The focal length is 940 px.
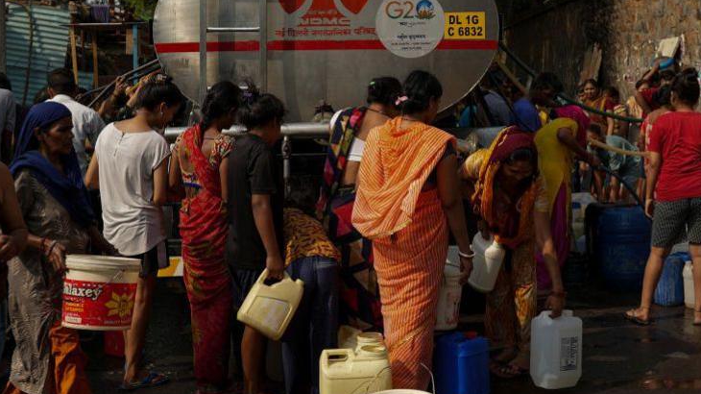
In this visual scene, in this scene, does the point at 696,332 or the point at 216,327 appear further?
the point at 696,332

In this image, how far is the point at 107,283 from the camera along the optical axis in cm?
416

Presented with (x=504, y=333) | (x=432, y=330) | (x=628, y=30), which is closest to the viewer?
(x=432, y=330)

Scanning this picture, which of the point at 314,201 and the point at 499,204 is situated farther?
the point at 314,201

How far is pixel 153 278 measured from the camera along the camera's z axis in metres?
5.34

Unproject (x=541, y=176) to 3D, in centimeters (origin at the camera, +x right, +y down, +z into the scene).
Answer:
(107, -12, 529)

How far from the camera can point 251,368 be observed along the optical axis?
16.2ft

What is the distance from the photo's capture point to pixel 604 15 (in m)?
20.2

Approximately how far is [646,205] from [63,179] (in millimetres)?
4364

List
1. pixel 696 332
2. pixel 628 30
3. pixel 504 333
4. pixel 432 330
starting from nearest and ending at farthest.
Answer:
pixel 432 330
pixel 504 333
pixel 696 332
pixel 628 30

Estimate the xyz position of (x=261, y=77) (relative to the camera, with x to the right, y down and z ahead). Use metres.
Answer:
(-0.62, -0.83, 6.49)

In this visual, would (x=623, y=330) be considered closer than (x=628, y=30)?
Yes

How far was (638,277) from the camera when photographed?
7.81 m

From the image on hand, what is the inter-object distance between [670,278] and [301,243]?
371cm

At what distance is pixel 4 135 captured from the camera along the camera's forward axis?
21.2 feet

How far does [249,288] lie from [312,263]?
386mm

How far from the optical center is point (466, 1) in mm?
6672

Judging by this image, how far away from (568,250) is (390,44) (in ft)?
6.54

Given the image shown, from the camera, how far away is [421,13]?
660 centimetres

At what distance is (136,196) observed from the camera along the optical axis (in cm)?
519

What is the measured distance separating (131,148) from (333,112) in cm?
181

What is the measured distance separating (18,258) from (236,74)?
266 cm

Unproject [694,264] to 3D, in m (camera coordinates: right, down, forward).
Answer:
(2.44, 0.48, 6.73)
